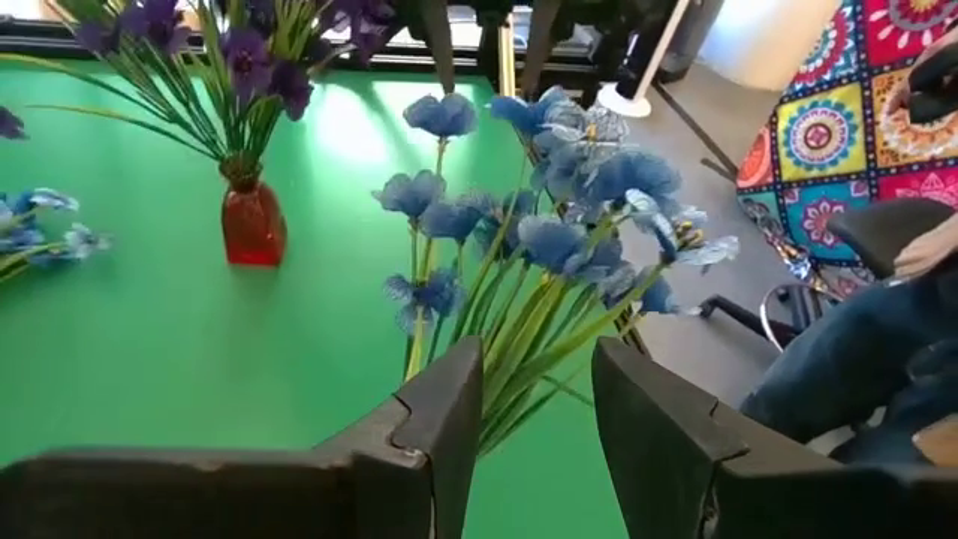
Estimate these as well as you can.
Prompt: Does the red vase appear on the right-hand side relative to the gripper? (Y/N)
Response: N

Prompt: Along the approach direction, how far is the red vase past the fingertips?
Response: roughly 35.2 centimeters

